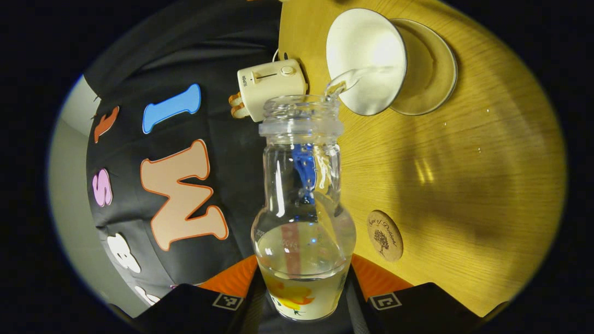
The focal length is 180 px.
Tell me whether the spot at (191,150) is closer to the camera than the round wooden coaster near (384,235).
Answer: no
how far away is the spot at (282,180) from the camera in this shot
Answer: 3.1 inches
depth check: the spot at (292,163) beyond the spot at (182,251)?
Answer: no
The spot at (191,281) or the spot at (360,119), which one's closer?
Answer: the spot at (360,119)
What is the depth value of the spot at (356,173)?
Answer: 10.4 inches
